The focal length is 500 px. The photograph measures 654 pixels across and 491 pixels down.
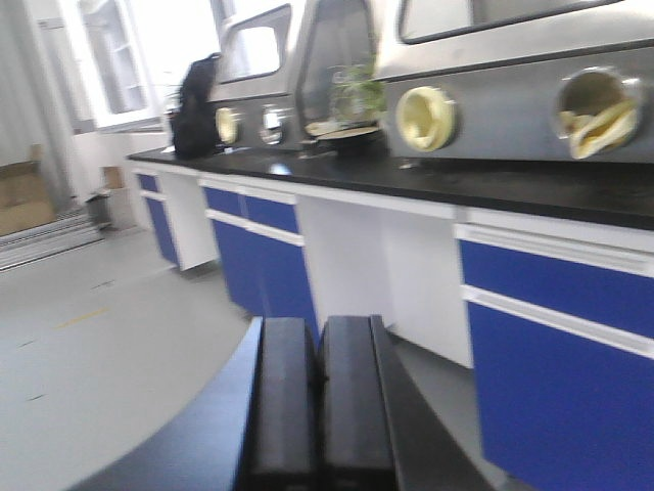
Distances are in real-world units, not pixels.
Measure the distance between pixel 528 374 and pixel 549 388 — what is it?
4.5 cm

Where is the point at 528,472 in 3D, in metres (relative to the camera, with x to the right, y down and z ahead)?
(0.468, 0.549, 1.123)

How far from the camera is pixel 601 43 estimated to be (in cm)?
84.2

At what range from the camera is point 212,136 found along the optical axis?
7.602 ft

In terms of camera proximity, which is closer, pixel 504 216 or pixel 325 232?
pixel 504 216

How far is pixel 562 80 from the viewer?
0.92m

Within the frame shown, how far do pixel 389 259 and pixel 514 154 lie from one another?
85.3 cm

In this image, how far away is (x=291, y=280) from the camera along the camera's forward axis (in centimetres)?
180.8

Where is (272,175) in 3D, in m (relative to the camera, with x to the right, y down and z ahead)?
(-0.141, -0.153, 1.622)

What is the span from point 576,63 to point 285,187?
90.1 cm

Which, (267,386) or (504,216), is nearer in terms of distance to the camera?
(267,386)

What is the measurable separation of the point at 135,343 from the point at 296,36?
5.062 ft

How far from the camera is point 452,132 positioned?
1.15 metres

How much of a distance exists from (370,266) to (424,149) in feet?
2.34

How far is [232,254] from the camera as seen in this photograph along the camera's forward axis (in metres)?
2.19

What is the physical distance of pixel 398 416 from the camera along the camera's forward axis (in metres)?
0.09

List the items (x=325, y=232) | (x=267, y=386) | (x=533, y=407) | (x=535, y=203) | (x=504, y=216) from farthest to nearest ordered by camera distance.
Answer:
1. (x=325, y=232)
2. (x=533, y=407)
3. (x=504, y=216)
4. (x=535, y=203)
5. (x=267, y=386)

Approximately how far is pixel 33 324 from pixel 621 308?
2.82m

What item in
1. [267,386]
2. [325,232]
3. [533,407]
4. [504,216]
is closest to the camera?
[267,386]

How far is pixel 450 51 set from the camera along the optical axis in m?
1.09

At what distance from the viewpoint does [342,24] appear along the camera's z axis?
180.9 cm

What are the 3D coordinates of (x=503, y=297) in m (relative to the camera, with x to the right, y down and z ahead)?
(0.376, 0.149, 1.021)
